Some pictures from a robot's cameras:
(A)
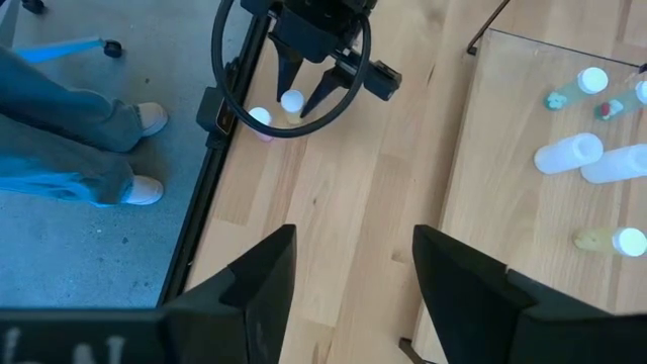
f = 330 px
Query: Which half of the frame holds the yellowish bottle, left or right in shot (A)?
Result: Right.
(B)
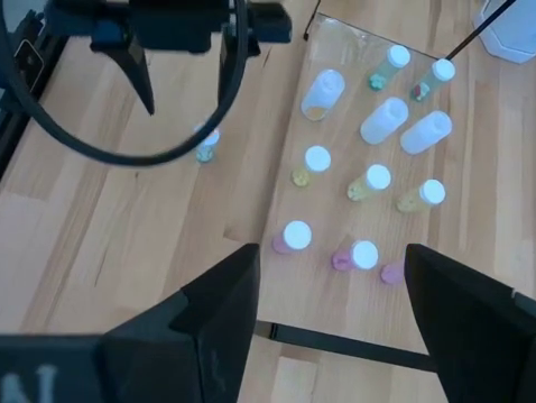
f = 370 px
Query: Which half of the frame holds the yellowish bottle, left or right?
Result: Right.
